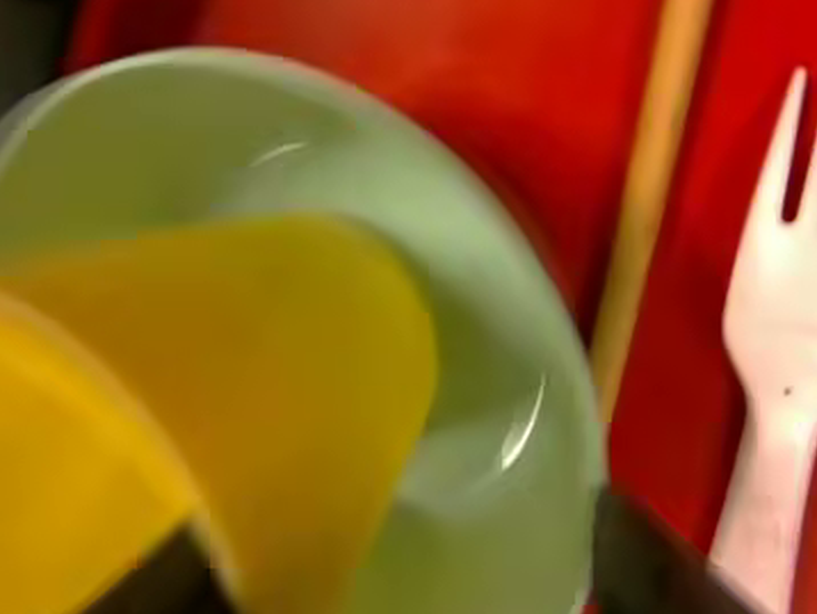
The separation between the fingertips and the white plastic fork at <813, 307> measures 7.1 cm.
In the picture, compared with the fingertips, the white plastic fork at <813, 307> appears higher.
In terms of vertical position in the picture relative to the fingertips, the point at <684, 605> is further down.
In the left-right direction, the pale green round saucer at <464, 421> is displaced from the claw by 0.8 cm to the right.
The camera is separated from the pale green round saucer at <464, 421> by 14.3 cm.
